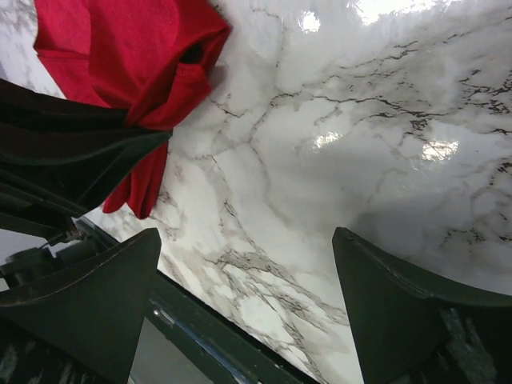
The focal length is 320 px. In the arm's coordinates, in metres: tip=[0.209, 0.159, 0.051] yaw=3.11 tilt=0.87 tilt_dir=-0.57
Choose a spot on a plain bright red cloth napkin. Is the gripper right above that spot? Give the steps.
Plain bright red cloth napkin: at (139, 56)
Spot straight below the gripper: (297, 206)
Offset right in the picture ≈ -0.142 m
Offset up in the picture ≈ 0.072 m
Picture right, in the arm's axes = (cos(yaw), sin(yaw)) = (cos(3.11), sin(3.11)) = (-1.000, 0.032)
Picture up, in the arm's axes = (-sin(yaw), cos(yaw)) = (-0.032, -1.000)
Move = offset right · picture right + offset up · picture up = -0.142 · (-1.000, 0.032) + 0.072 · (-0.032, -1.000) = (0.140, -0.077) m
New position = tip + move = (0.209, 0.159) + (0.140, -0.077) = (0.349, 0.082) m
Distance to move = √(0.140² + (-0.077)²) = 0.160 m
Lined up (within 0.02 m)? 0.160 ≥ 0.02, so no
